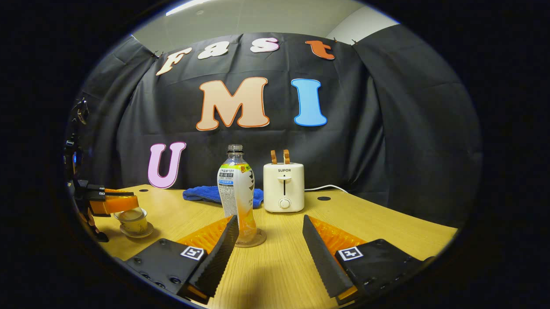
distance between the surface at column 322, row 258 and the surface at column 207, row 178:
783 millimetres.
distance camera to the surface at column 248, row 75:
685 millimetres.
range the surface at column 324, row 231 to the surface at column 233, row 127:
692 millimetres.
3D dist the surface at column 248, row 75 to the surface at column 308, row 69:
373 millimetres.
